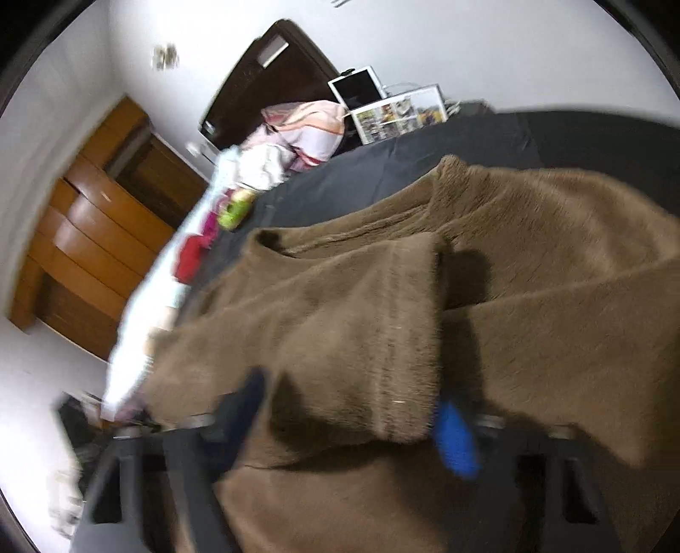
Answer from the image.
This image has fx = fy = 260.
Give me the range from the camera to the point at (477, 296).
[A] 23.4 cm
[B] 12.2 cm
B
